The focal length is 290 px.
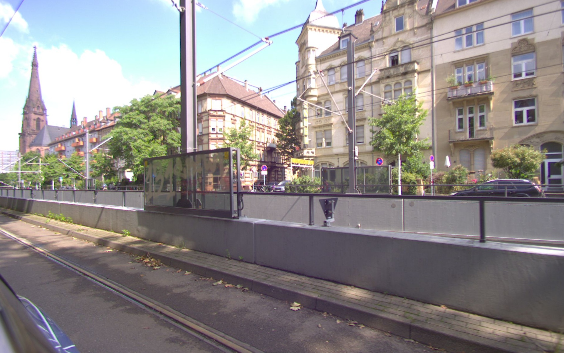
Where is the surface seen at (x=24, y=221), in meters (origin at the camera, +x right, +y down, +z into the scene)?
(-10.33, 1.81, 11.94)

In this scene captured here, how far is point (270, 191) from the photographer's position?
14.9 ft

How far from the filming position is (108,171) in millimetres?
52422

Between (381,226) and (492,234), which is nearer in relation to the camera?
(492,234)

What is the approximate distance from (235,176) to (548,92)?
92.7 feet

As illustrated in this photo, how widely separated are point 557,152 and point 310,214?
21957mm

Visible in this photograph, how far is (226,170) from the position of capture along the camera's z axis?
501 cm

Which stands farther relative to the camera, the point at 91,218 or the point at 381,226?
the point at 381,226

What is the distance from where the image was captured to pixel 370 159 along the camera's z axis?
31024mm

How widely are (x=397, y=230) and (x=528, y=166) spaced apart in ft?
46.6

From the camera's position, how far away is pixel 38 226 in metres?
10.4

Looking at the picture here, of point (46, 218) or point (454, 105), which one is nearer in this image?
point (46, 218)

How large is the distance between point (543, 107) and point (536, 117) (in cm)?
84

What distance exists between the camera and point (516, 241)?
344 inches

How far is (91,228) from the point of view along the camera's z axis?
8737 mm

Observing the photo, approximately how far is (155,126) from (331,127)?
2851 cm

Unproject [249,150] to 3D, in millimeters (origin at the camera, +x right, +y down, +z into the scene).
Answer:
(-2784, -2392, 29003)

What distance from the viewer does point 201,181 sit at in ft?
17.7

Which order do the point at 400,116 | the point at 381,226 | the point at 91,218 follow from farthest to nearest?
the point at 400,116
the point at 381,226
the point at 91,218

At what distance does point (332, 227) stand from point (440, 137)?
1991cm

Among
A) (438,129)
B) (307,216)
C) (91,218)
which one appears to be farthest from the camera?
(438,129)

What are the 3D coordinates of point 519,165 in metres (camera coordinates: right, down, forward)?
(16.22, -0.64, 19.64)

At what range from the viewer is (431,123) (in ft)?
89.4
